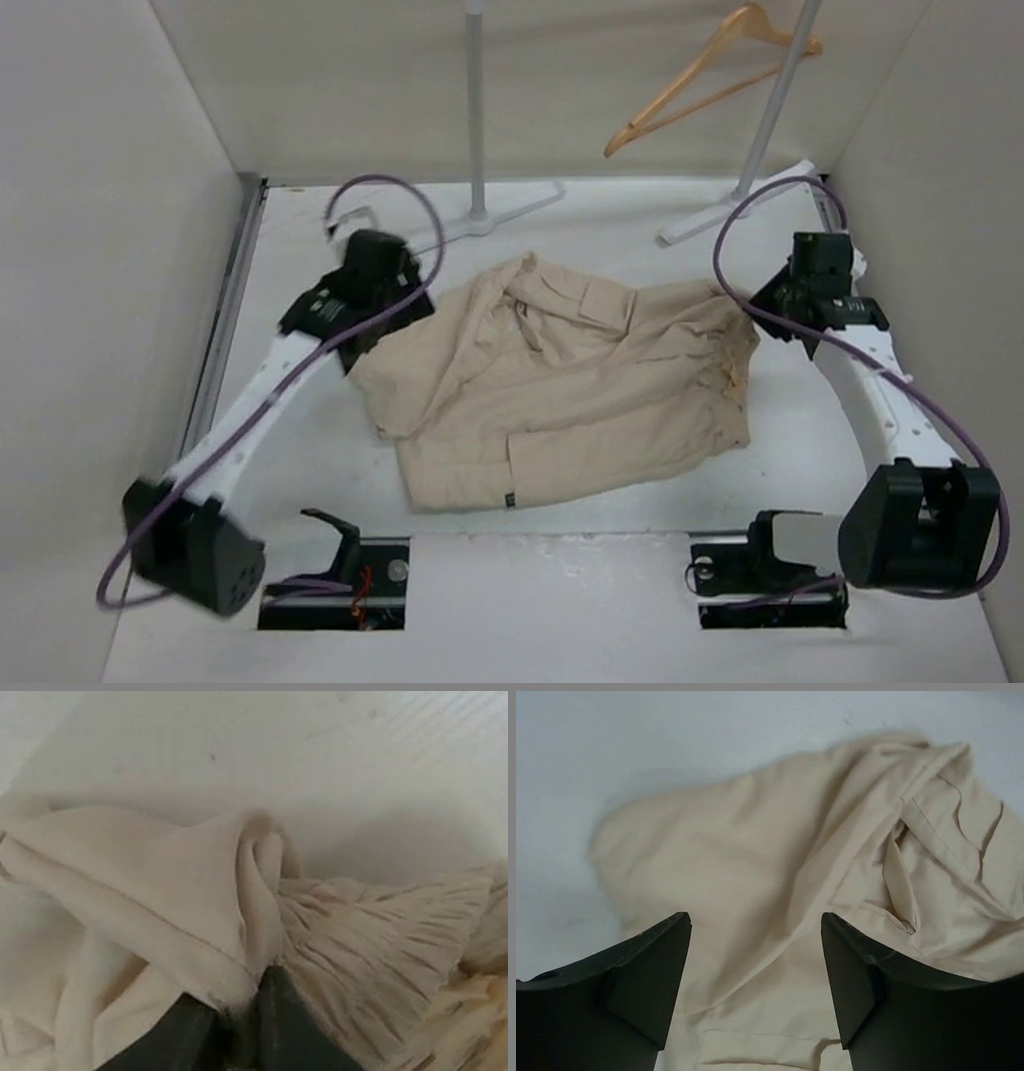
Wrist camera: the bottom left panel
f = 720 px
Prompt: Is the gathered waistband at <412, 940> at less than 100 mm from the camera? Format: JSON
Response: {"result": false}

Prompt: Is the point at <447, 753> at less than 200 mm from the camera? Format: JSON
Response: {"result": false}

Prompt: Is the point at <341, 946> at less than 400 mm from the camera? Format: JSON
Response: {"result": true}

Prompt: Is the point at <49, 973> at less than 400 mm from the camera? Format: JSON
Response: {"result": true}

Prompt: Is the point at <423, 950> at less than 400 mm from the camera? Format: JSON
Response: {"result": true}

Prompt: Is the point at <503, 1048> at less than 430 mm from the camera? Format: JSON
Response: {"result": true}

